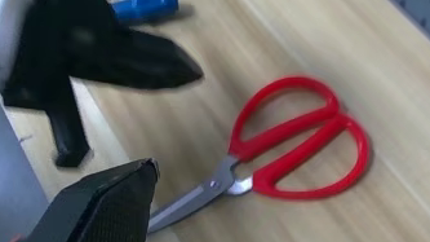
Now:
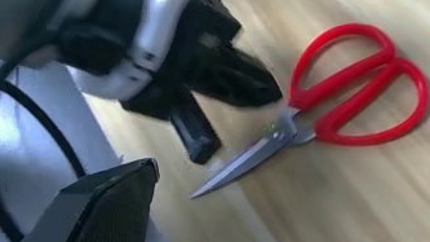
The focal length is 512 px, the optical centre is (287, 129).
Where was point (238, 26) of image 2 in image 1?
moved
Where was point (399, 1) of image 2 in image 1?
[352, 60]
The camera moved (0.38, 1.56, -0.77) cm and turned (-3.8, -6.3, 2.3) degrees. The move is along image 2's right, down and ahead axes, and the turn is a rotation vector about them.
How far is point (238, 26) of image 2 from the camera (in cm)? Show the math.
Same point in image 1: it moved, so can't triangulate
Estimated depth ≈ 25.7 cm
